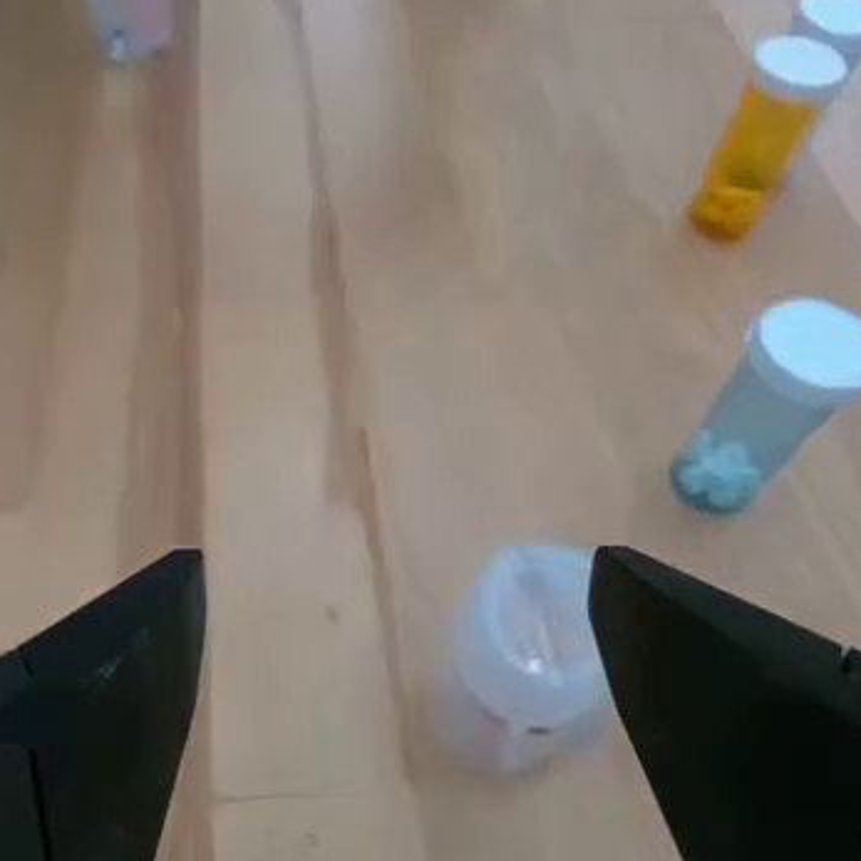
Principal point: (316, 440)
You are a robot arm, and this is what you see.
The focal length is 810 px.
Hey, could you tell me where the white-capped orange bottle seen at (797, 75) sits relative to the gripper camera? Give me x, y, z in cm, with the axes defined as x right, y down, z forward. [14.0, -10.7, 23.2]
